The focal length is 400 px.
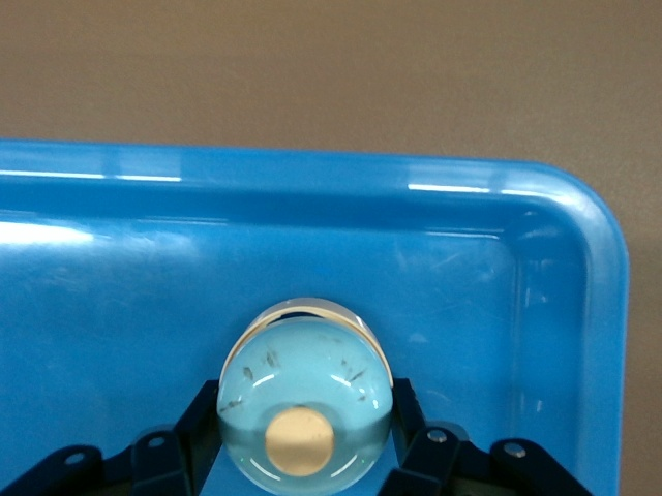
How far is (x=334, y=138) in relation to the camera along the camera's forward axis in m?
0.163

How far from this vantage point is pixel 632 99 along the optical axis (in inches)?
6.35

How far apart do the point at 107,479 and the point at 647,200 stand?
0.693ft

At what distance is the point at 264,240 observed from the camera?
16.1 centimetres

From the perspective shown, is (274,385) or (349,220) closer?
(274,385)

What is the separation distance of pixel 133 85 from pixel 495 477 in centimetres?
18.7

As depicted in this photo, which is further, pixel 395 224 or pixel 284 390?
pixel 395 224

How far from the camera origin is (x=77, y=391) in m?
0.163

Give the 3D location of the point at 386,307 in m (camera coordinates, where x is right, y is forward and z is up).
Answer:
(0.021, 0.160, -0.023)

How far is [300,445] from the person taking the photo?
0.113m

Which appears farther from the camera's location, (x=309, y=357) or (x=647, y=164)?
(x=647, y=164)

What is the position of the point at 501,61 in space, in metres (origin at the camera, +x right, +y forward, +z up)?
(0.068, 0.162, 0.077)

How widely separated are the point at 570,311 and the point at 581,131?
76 mm

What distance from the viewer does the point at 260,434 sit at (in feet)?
0.390

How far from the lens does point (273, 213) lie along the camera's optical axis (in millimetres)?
149

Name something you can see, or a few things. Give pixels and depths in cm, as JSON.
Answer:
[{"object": "pale-blue domed bell", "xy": [306, 398], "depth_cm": 11.7}]

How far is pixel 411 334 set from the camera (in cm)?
16.0
